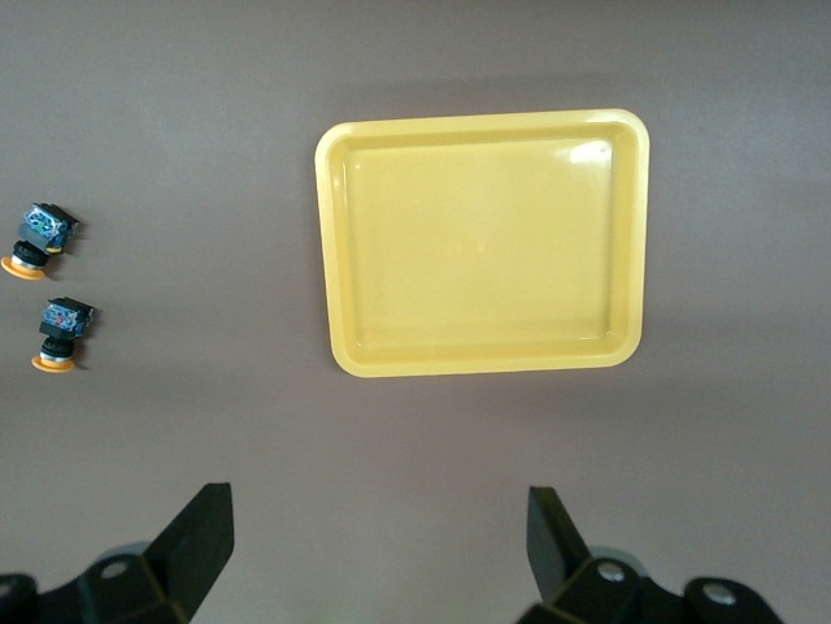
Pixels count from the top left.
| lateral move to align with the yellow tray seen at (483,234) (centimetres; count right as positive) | 8.4 |
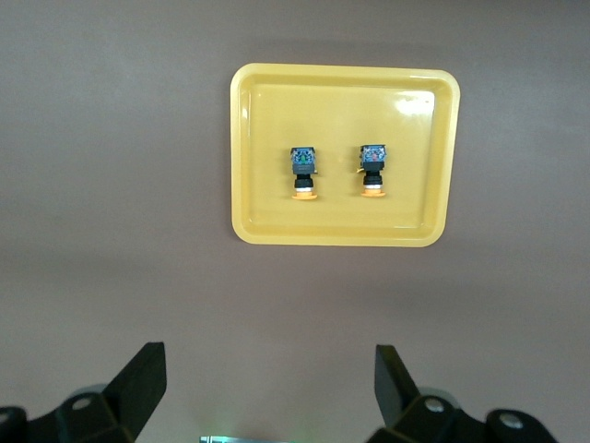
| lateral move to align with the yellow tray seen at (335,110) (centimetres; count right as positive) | 7.2 |
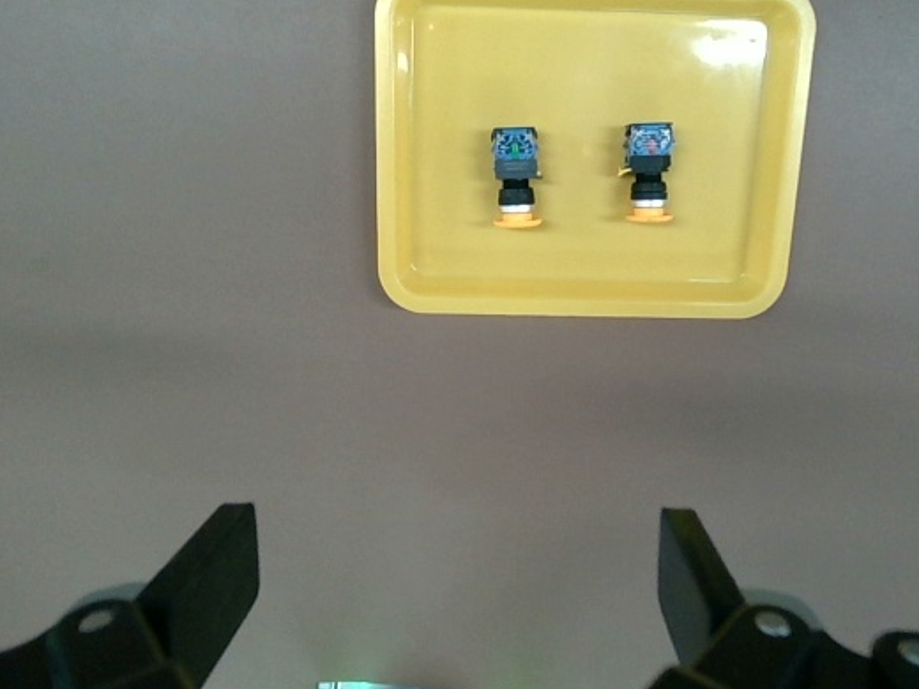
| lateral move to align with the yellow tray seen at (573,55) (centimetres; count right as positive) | 6.5 |
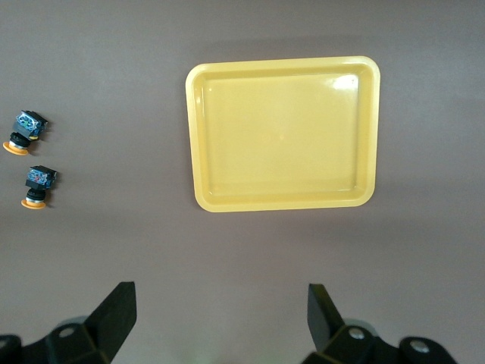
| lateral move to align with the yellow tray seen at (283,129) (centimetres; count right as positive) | 8.7 |
